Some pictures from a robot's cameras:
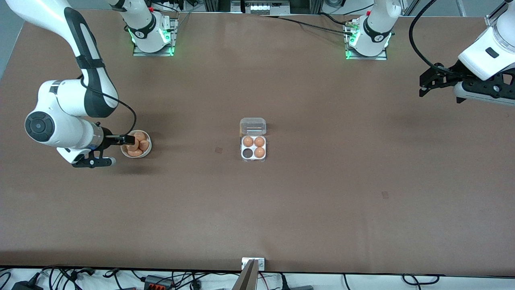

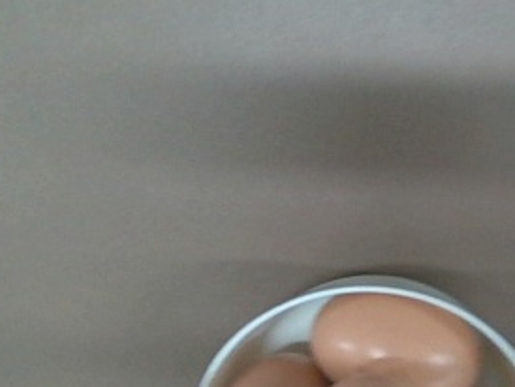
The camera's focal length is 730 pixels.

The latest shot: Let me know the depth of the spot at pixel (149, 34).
Approximately 10.3 in.

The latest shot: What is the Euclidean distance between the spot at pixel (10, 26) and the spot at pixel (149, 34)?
approx 1.8 in

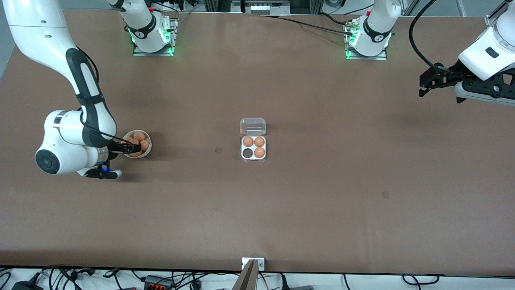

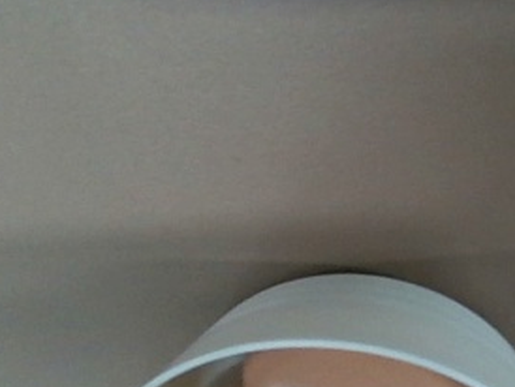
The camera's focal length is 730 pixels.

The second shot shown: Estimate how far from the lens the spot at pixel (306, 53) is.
The spot at pixel (306, 53) sits about 9.9 in away.

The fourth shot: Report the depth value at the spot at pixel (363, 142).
It's roughly 6.5 in from the lens.

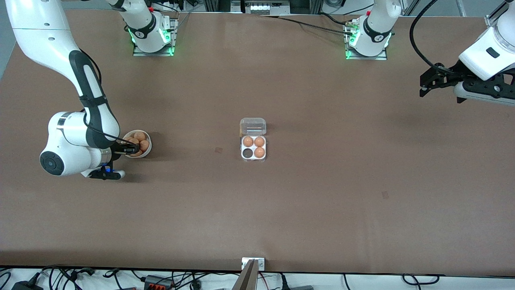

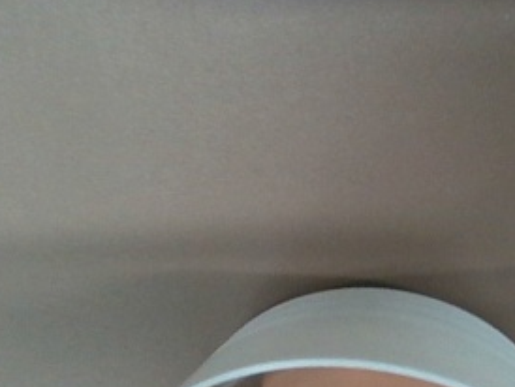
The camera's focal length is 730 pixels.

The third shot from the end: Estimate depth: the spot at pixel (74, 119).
The depth is 7.2 in.

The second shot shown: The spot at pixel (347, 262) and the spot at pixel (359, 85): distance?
Around 2.5 in, point to point.

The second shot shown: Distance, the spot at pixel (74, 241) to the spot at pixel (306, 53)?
Around 4.3 in, point to point.

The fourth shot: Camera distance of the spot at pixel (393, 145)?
I'd estimate 6.5 in.

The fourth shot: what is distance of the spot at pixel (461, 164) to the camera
It's about 6.4 in away.

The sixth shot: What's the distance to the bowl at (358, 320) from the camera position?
Around 6.1 in.

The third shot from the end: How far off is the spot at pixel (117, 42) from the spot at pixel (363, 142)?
I get 2.3 in.

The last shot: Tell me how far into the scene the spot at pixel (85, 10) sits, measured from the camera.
Roughly 6.6 in.

